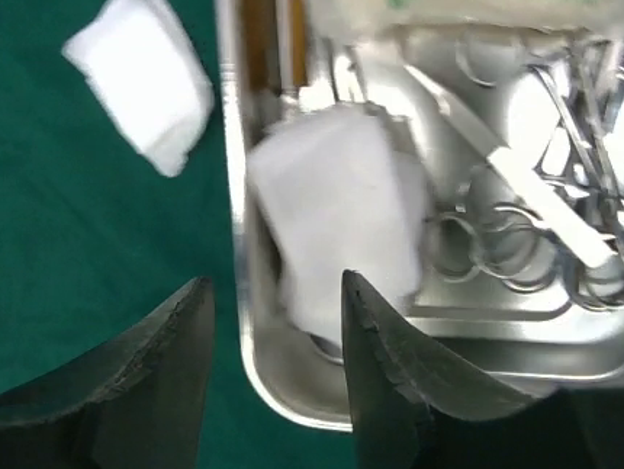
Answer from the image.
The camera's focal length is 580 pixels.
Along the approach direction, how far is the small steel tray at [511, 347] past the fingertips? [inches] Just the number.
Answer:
1.0
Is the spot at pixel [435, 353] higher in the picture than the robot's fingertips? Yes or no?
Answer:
No.
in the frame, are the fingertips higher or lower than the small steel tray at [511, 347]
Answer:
Higher.
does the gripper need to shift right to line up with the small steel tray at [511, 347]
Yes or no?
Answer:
Yes.
